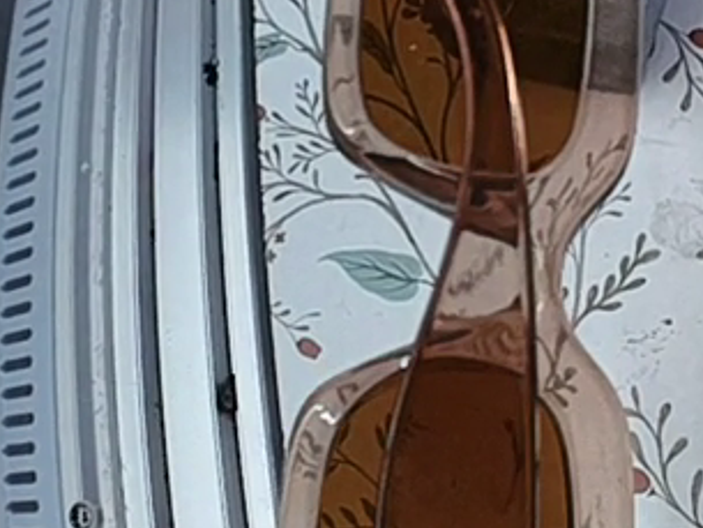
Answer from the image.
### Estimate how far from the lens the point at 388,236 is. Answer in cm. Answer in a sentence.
It's about 24.2 cm away.

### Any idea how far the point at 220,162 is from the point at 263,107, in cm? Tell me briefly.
About 2.5 cm, straight-line.

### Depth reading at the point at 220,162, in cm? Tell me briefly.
Looks like 27.7 cm.

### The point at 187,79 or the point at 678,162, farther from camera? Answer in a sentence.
The point at 187,79 is the more distant one.

